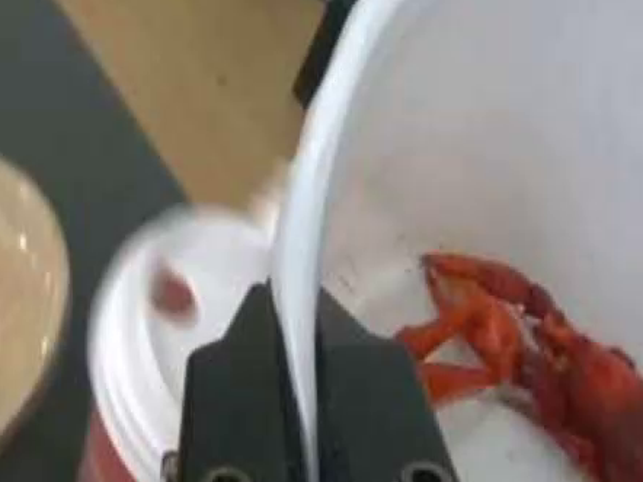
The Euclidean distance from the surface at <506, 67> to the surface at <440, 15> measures 1.2 inches.
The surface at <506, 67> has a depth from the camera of 8.0 inches.
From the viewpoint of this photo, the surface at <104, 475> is 9.7 inches away.
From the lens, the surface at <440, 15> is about 7.2 inches away.
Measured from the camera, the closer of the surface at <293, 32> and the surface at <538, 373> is the surface at <538, 373>.
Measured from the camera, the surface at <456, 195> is 8.8 inches away.
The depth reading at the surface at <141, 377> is 8.5 inches.
